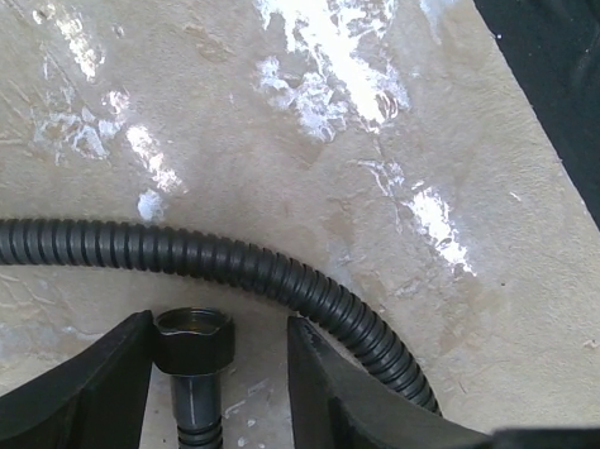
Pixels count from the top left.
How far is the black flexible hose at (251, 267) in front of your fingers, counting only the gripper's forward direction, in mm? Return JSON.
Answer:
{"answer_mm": 9}
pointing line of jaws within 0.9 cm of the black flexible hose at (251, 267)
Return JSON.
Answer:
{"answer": false}
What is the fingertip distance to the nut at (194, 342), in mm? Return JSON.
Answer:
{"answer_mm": 14}
